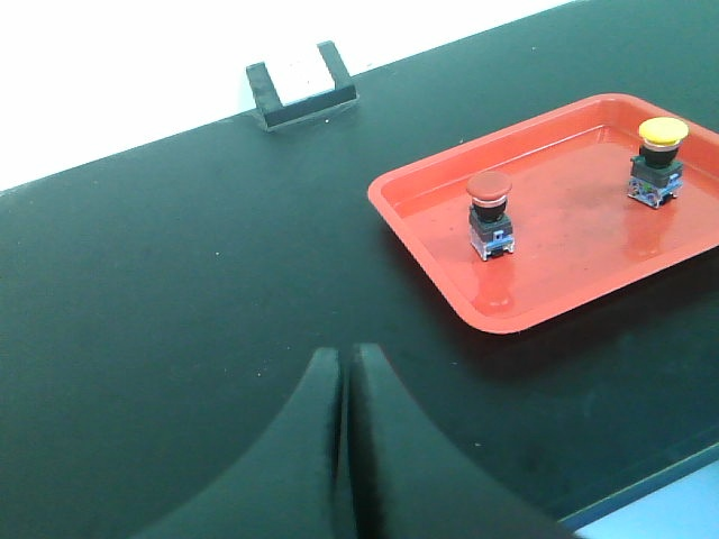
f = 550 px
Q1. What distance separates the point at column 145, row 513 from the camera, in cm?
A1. Close to 38.9 centimetres.

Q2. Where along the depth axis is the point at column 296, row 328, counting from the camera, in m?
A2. That's 0.500 metres.

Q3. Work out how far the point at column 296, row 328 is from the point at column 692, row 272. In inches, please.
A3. approx 13.2 inches

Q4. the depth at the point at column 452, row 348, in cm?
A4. About 44.7 centimetres.

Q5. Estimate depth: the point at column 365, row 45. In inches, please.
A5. I'd estimate 35.8 inches.

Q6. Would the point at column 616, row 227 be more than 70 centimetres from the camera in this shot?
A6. no

